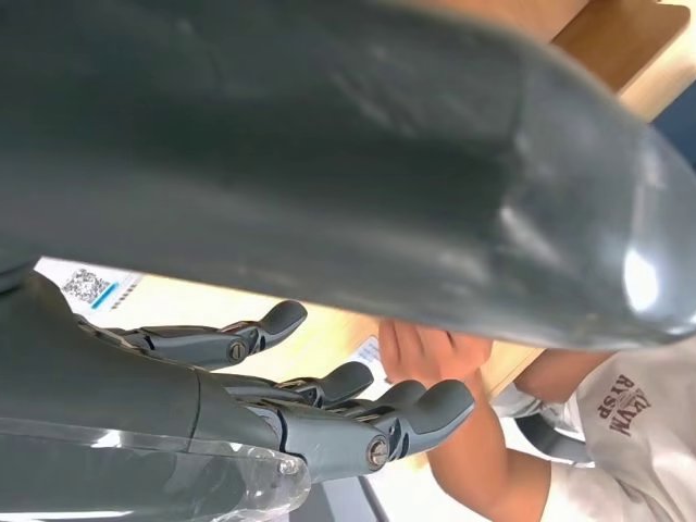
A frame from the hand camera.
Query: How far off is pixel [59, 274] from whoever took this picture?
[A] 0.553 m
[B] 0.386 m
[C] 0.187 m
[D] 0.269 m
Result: D
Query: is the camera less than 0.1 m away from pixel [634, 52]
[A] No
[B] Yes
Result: A
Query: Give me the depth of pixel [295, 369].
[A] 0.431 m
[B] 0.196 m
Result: A
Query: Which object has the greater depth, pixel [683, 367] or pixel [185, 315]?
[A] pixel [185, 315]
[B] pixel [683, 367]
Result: B
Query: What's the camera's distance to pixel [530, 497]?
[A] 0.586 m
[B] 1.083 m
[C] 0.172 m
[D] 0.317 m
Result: A
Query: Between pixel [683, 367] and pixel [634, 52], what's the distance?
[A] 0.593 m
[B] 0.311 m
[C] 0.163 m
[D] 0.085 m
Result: A
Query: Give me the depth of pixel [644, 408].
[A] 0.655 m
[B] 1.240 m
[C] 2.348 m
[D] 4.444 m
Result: A
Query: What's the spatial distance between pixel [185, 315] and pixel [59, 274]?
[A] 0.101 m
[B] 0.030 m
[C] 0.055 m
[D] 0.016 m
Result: A
